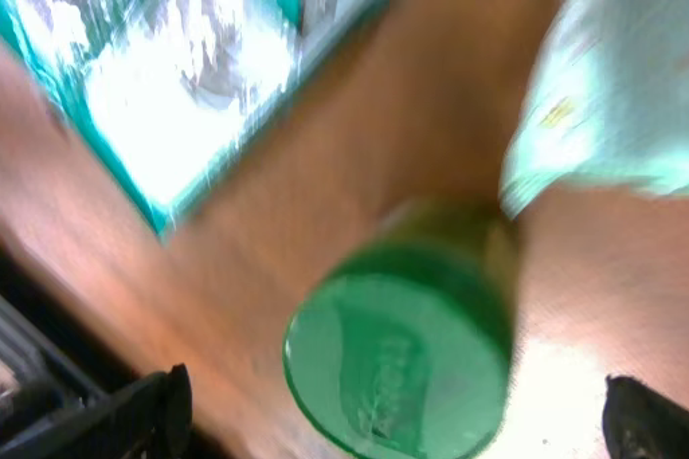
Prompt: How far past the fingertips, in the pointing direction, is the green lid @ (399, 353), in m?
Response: 0.020 meters

